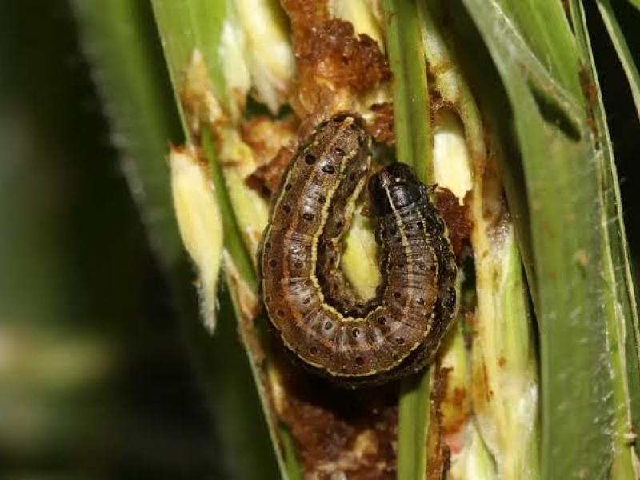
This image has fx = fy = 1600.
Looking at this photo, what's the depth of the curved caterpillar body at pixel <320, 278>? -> around 0.093 meters
